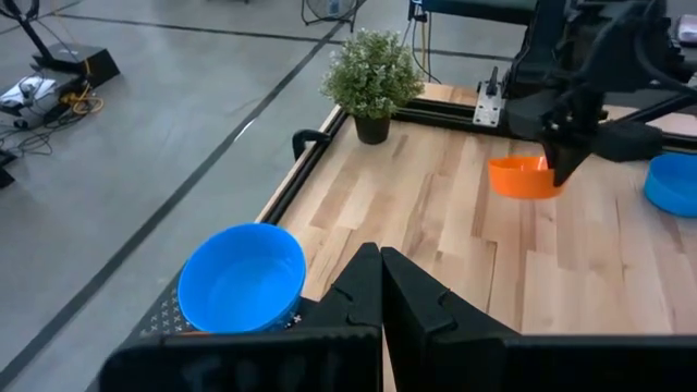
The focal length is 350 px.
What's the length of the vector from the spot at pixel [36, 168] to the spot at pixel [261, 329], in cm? ~270.2 centimetres
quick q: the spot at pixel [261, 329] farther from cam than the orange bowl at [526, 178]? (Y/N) N
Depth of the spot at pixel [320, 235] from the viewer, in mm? Roughly 595 millimetres from the viewpoint.
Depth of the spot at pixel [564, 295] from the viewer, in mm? Roughly 491 millimetres from the viewpoint.
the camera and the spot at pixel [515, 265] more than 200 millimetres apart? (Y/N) Y
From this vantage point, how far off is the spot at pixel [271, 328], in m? It's about 0.309 metres away.
